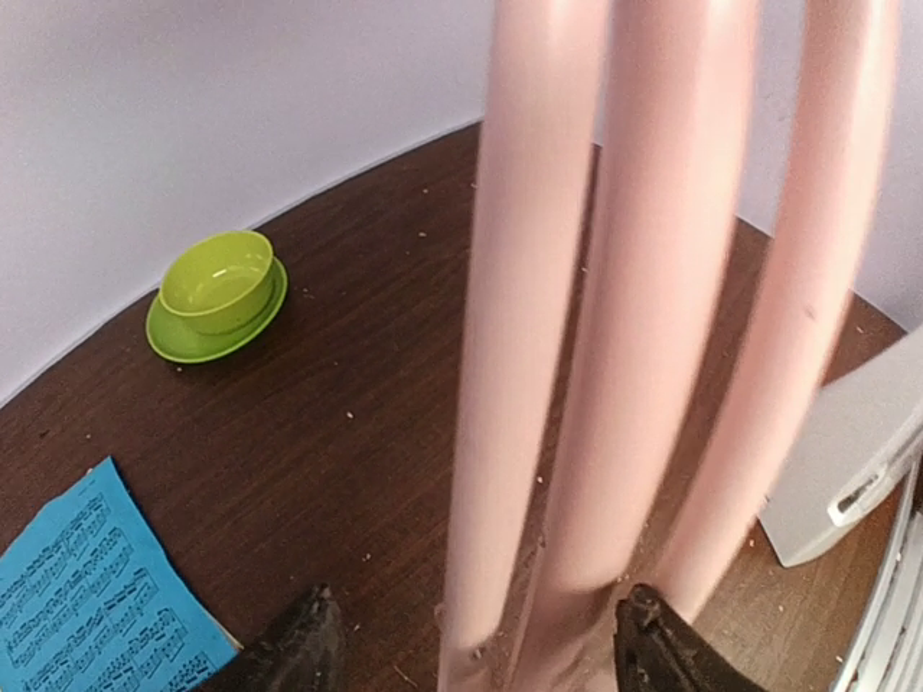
(1) For someone standing across from the camera and looking straight back at it, is the pink tube located at x=765, y=368 to the left or right of the green cup located at x=217, y=287?
Solution: left
(2) For a vector drawn from the green cup located at x=217, y=287 to the pink tube located at x=765, y=368 in image coordinates, does its horizontal component point left or right?
Solution: right
(3) With only the camera's flash as light, would the pink tube located at x=765, y=368 receive less flash light than the green cup located at x=217, y=287?
Solution: no
